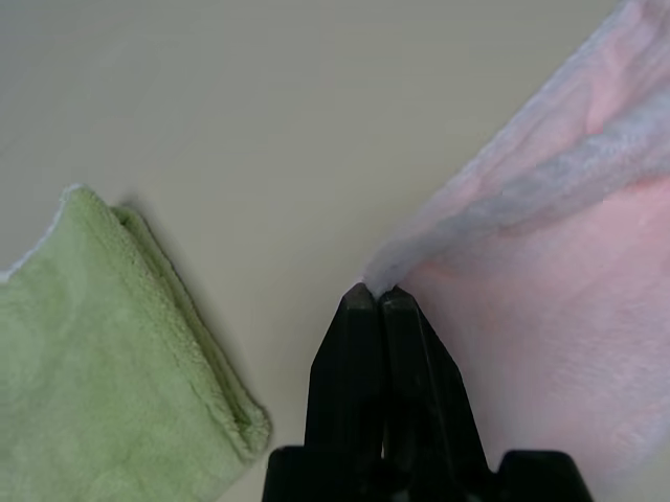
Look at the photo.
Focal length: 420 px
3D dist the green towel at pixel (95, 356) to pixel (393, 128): 18.1 centimeters
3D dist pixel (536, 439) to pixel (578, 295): 5.1 centimeters
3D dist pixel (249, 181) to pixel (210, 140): 4.7 centimeters
